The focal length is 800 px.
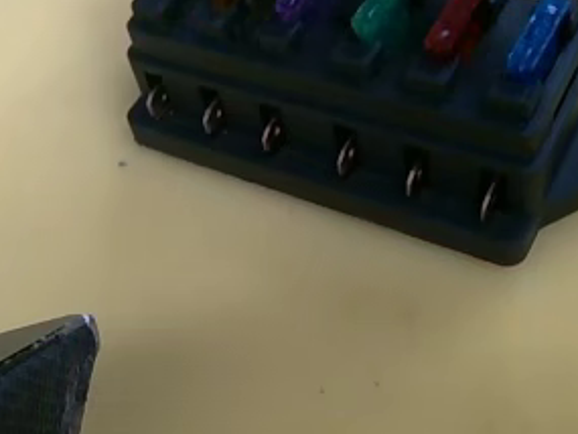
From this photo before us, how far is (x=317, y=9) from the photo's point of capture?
162 mm

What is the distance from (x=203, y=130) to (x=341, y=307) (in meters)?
0.052

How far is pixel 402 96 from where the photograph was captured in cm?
14.8

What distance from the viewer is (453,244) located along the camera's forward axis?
15.6 cm

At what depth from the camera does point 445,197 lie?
15.5 cm

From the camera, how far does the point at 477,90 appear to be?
14.5 cm

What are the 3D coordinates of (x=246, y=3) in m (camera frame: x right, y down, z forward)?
(-0.009, -0.043, 0.165)

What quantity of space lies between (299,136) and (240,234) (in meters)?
0.024

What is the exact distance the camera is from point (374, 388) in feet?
0.459

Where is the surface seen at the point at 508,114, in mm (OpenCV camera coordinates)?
(38, -18, 140)

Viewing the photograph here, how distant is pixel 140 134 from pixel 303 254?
4.9 cm

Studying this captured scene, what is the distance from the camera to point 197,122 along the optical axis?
177mm

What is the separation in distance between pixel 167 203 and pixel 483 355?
0.250ft

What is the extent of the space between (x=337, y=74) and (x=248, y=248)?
40mm

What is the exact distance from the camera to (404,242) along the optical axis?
0.162 m

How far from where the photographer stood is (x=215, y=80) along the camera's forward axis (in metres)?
0.165

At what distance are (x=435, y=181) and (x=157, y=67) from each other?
6.3cm

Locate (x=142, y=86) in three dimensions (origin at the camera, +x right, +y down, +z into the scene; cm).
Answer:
(-3.2, -2.9, 17.8)
